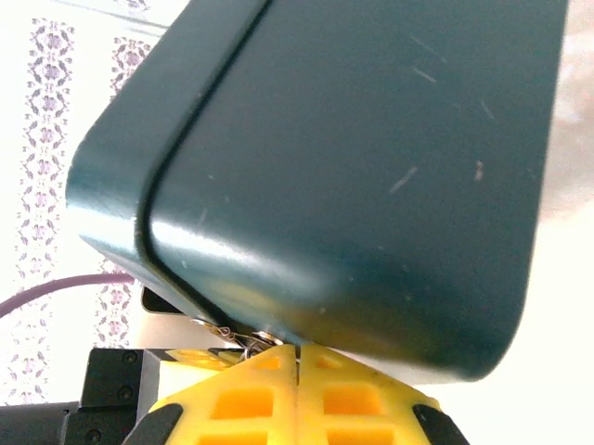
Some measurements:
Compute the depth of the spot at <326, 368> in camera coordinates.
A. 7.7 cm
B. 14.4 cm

A. 7.7 cm

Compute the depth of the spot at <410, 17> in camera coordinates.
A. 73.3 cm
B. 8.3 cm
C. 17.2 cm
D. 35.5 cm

B. 8.3 cm

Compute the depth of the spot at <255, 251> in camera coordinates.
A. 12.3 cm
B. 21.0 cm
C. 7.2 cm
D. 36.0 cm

C. 7.2 cm

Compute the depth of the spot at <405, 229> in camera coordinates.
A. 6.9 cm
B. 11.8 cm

A. 6.9 cm

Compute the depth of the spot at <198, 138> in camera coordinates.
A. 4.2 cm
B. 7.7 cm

B. 7.7 cm

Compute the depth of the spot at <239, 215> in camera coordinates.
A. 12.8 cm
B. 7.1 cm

B. 7.1 cm

